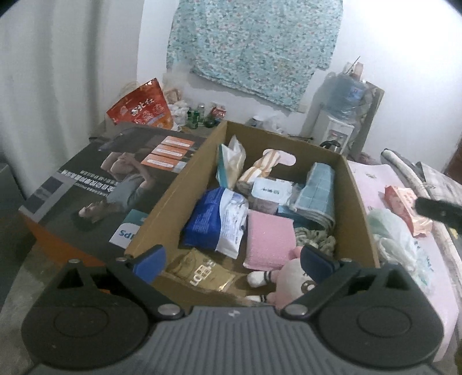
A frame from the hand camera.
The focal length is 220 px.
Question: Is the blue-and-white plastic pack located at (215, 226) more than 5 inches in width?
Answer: No

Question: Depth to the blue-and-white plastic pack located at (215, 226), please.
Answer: Around 31.3 centimeters

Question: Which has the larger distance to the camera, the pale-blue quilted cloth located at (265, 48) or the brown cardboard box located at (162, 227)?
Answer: The pale-blue quilted cloth

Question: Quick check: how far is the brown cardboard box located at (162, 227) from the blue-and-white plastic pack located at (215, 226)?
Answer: Around 9.0 centimeters

